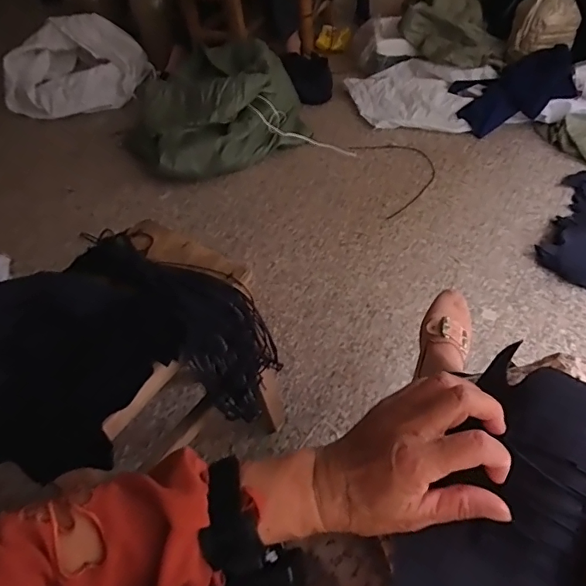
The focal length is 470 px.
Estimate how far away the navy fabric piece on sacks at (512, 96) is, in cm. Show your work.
Opposite edges: (455, 114), (573, 70)
Actual size ≈ 41.0 cm
Size in the image = √((573 - 455)² + (114 - 70)²) = 126 px
Depth = focal length · actual size / size in the image = 470 · 41.0 / 126 = 152.9 cm
